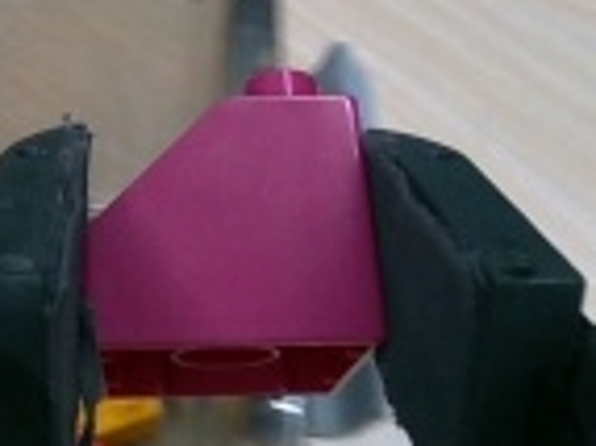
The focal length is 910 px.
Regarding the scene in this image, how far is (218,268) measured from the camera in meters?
0.098

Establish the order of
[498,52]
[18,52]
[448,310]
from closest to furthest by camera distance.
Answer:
[448,310]
[18,52]
[498,52]

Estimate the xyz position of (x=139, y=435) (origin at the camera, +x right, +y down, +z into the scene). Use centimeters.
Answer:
(-4.6, 6.0, 26.0)

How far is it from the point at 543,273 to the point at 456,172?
2.0cm

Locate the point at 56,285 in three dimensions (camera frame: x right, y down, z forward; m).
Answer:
(-0.019, 0.005, 0.072)

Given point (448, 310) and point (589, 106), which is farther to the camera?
point (589, 106)

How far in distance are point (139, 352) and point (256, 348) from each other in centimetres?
1.2

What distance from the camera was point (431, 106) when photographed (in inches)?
13.90

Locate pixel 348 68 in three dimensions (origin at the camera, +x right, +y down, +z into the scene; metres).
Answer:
(0.011, -0.036, 0.215)

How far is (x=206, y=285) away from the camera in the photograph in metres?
0.097

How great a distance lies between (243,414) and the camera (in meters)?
0.154

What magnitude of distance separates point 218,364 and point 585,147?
0.278 metres

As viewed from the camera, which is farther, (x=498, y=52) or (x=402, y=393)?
(x=498, y=52)

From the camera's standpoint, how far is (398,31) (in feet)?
1.217

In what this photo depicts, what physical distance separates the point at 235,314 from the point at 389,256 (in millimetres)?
17

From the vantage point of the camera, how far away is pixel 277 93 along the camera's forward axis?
0.117 m

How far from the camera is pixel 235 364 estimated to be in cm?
10.1

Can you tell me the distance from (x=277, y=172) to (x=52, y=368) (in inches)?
1.60

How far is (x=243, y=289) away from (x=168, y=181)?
16mm

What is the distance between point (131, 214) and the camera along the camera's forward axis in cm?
10.1

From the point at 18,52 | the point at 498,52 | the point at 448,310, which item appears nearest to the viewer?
the point at 448,310

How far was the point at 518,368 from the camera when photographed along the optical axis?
7.8 cm
